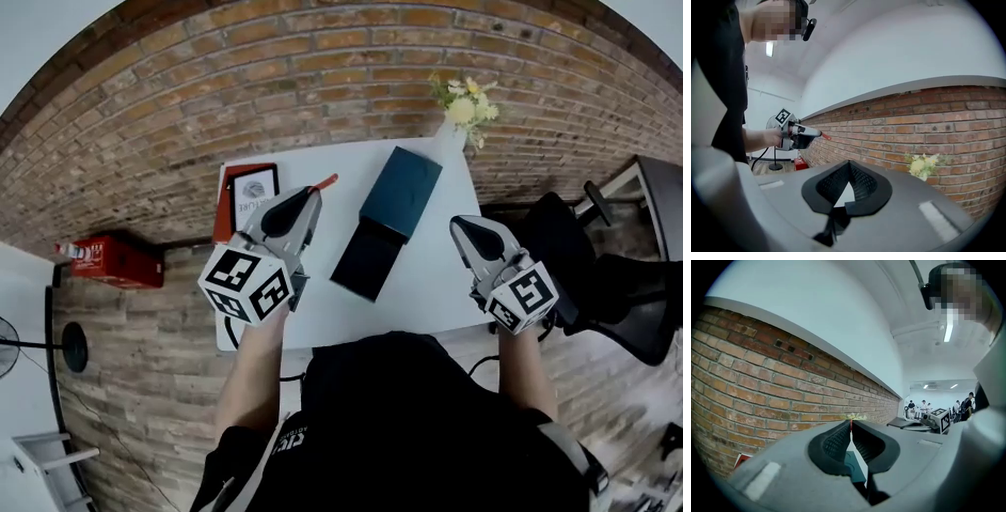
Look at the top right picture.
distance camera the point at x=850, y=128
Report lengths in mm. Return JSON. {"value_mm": 707}
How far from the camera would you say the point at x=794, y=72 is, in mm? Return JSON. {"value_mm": 2122}
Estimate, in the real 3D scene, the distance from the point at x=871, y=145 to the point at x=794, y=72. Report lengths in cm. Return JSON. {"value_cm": 354.3}
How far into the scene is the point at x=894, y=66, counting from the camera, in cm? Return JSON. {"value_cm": 34.5}
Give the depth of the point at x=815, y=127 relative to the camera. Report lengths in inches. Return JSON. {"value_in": 51.0}
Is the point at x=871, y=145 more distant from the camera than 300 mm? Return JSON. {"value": true}
